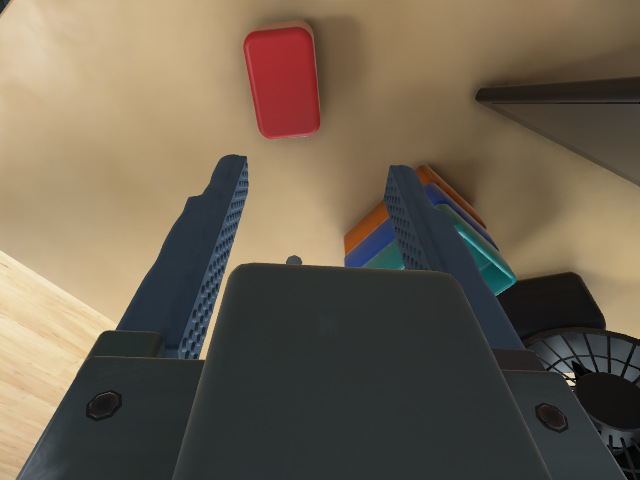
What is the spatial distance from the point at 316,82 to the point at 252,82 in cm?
3.4

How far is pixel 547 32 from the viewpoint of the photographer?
0.220 m

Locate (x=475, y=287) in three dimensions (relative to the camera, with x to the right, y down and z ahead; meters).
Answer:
(0.040, 0.012, 0.099)

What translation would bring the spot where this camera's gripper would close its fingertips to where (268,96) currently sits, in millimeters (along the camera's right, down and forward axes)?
(-27, -50, 38)

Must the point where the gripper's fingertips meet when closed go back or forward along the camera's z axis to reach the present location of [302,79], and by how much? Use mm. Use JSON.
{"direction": "forward", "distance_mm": 34}

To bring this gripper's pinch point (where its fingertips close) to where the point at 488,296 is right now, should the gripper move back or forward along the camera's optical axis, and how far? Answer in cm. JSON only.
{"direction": "back", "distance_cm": 7.0}

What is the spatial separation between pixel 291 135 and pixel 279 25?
0.182 feet

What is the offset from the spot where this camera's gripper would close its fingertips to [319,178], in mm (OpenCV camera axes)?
(1, -16, 104)

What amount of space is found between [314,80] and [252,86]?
0.108ft

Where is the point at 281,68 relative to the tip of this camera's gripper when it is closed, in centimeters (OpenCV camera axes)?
(-1.9, -6.1, 3.0)

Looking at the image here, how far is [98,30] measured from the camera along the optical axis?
0.708 ft

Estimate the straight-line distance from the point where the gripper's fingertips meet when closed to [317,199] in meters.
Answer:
0.114

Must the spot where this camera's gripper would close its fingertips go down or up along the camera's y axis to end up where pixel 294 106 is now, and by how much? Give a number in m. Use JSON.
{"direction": "up", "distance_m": 0.045}

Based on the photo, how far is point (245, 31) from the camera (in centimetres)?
21.7

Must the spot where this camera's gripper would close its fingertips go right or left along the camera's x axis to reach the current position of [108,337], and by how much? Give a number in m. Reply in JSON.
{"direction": "left", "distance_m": 0.040}

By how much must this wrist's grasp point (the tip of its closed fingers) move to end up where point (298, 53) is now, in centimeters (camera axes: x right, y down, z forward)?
(-1.0, -6.7, 2.7)

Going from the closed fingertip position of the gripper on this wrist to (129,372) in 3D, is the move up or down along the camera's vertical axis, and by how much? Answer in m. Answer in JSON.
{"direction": "down", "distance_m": 0.048}

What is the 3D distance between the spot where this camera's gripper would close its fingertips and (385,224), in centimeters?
10.0

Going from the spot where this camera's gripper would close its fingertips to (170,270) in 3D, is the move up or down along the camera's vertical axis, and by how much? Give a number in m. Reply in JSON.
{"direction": "down", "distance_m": 0.035}

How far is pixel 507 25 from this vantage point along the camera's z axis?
0.217 metres
